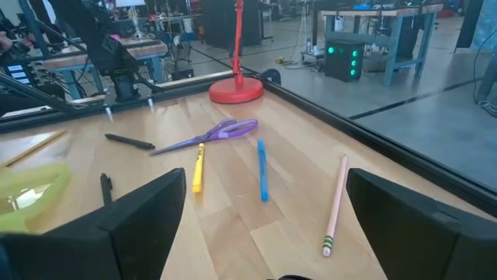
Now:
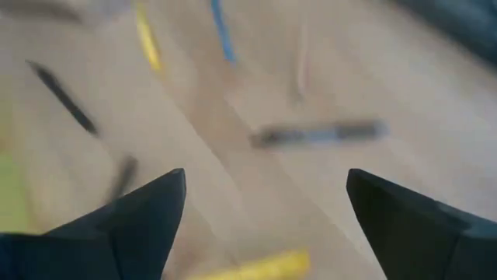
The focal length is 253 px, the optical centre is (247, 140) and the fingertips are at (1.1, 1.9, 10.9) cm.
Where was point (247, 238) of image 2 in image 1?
out of view
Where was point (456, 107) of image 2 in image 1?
out of view
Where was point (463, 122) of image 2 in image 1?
out of view
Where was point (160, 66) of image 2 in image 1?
[199, 191]
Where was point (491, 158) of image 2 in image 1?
out of view
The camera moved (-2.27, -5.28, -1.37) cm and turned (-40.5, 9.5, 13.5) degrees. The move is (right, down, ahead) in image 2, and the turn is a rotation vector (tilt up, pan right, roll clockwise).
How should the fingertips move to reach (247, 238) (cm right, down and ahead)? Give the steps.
Same point in image 1: out of view, so can't triangulate
Estimated depth: about 23.8 cm
Right of the camera = (x - centre x) * depth / focal length = (247 - 247) * 23.8 / 253 = 0.0 cm
Down from the camera = (y - centre y) * depth / focal length = (238 - 140) * 23.8 / 253 = 9.2 cm
Offset = (right, down, depth) - fingertips = (0.0, 9.2, 23.8) - (1.1, 1.9, 10.9) = (-1.1, 7.3, 12.9) cm
If I closed now, would that point be between the fingertips? no
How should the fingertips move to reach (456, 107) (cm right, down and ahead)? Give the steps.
Same point in image 1: out of view, so can't triangulate
Estimated depth: about 26.2 cm
Right of the camera: about 21.9 cm
Down from the camera: about -3.4 cm
Offset = (right, down, depth) - fingertips = (21.9, -3.4, 26.2) - (1.1, 1.9, 10.9) = (20.8, -5.3, 15.3) cm
If I closed now, would that point be between the fingertips? no
